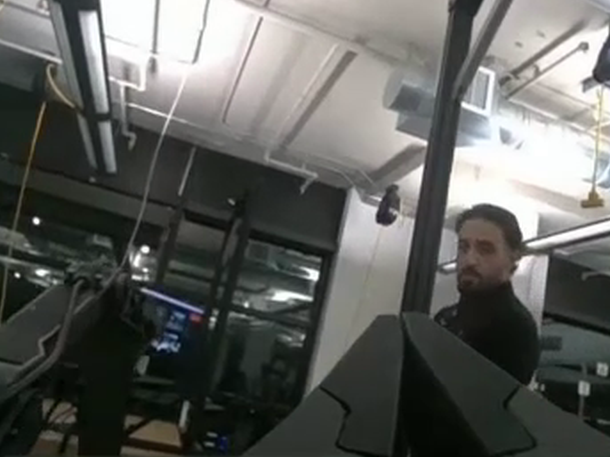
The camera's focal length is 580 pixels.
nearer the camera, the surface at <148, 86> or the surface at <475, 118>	the surface at <475, 118>
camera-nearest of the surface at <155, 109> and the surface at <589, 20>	the surface at <589, 20>
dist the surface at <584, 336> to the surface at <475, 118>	2.86 meters
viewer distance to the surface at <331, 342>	4.54 meters
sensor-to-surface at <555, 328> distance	4.77 meters
